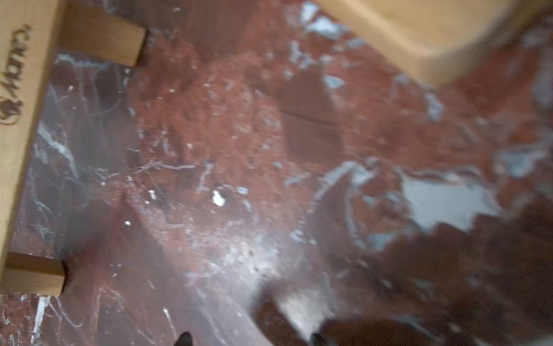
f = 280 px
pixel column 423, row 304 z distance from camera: 8.2 cm
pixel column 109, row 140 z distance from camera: 15.1 cm
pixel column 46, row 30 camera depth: 9.5 cm
